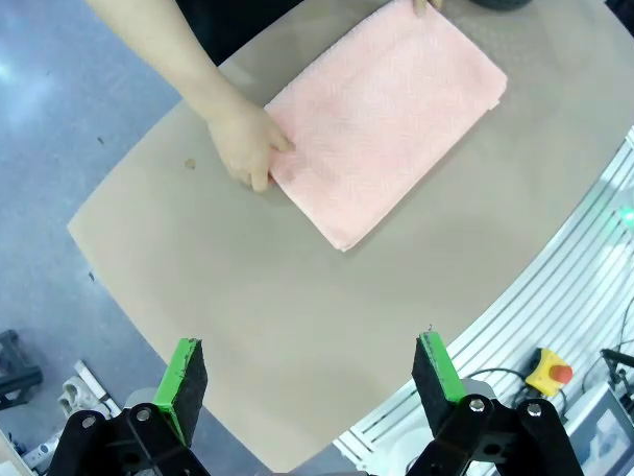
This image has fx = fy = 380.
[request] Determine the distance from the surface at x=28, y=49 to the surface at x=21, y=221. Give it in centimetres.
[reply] Around 103 cm, point to point.
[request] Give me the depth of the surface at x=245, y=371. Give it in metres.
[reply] 0.58 m.
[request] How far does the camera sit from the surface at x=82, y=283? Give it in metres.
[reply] Roughly 1.48 m from the viewpoint.
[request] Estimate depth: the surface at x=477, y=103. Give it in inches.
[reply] It's about 22 in away.
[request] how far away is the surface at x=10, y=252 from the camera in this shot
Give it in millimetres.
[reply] I'd estimate 1492 mm.
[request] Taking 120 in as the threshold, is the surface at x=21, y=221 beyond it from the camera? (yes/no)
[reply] No.
